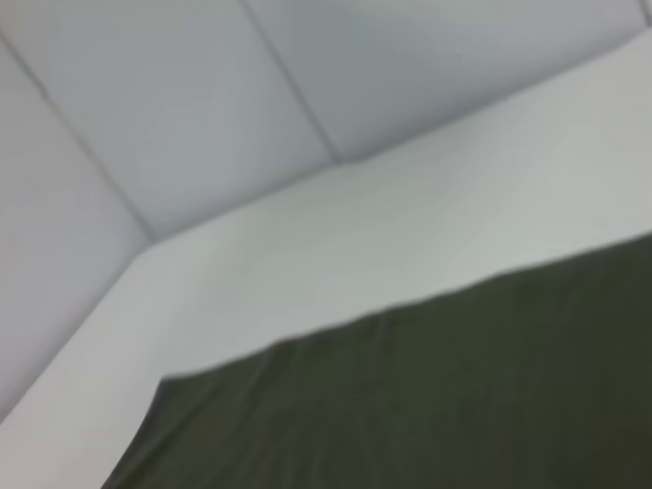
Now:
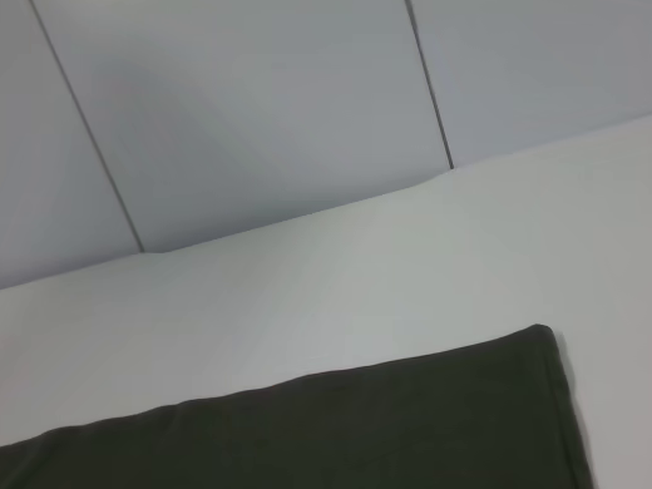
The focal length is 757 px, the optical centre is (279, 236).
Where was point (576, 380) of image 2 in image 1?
out of view
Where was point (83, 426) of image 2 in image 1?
[303, 335]
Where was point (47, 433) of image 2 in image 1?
[274, 343]
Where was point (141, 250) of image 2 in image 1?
[336, 160]
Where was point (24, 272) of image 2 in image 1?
[235, 198]
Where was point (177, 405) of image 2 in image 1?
[381, 310]
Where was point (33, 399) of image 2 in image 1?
[259, 314]
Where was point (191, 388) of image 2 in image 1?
[392, 293]
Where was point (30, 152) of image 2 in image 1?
[221, 89]
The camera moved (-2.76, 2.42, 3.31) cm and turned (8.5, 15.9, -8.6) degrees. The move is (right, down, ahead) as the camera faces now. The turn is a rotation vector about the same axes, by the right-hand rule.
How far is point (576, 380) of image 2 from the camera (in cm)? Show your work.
In image 1: out of view, so can't triangulate
Depth by eye ≈ 43.8 cm
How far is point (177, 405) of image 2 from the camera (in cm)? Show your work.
In image 1: (381, 310)
Lens distortion: small
Without the rotation = (381, 310) rotated by (-8.5, -15.9, 8.6) degrees = (148, 426)
Parallax in x = 148 - 177 = -29 px
Pixels from centre = 148 - 279 = -131 px
Depth = (focal length · move right - pixels from centre · move ahead) / parallax = (757 · (-2.76) - (-131) · 3.31) / (-29) = (-2089.32 - (-433.61)) / (-29) = -1655.71 / (-29) = 57.1 cm
